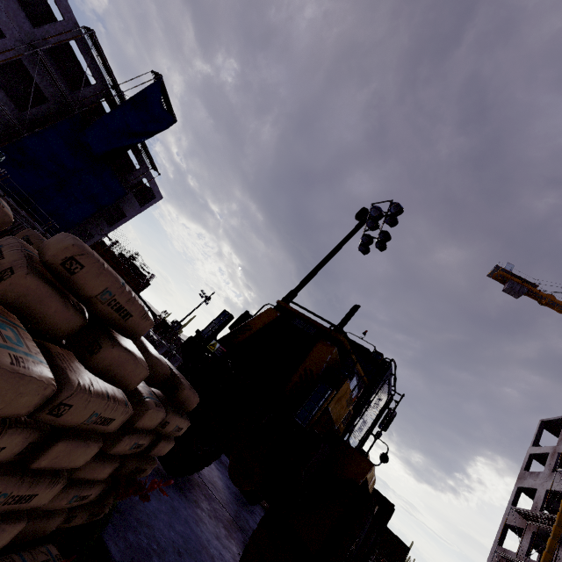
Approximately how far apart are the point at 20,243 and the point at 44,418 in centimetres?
85

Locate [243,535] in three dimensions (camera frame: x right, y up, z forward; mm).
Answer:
(-711, -4845, 5355)

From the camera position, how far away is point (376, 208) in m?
11.2

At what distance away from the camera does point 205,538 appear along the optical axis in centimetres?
397

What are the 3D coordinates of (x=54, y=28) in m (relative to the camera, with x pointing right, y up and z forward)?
(-15.95, 17.74, 19.75)

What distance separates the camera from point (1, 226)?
195cm

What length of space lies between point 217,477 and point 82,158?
27377mm

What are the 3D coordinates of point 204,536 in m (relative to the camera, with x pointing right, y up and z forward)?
(-1.10, -3.64, 4.01)

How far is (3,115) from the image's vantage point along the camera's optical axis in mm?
20125

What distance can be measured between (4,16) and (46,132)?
257 inches

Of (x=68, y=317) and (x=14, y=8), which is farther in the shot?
(x=14, y=8)

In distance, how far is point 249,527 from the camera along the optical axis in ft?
19.9

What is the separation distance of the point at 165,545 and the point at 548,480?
130ft

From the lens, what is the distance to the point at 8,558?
1.51 metres

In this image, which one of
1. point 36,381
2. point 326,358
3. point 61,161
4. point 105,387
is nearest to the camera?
point 36,381

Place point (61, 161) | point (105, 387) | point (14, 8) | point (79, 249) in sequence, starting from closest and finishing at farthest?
1. point (79, 249)
2. point (105, 387)
3. point (14, 8)
4. point (61, 161)

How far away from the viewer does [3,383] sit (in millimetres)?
886

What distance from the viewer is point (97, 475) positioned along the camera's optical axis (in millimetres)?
1871

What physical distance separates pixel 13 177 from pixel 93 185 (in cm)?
552

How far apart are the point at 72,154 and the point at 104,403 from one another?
29.4 metres

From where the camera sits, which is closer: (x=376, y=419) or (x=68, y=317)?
(x=68, y=317)

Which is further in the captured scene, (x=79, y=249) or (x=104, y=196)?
(x=104, y=196)

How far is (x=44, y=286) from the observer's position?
120cm
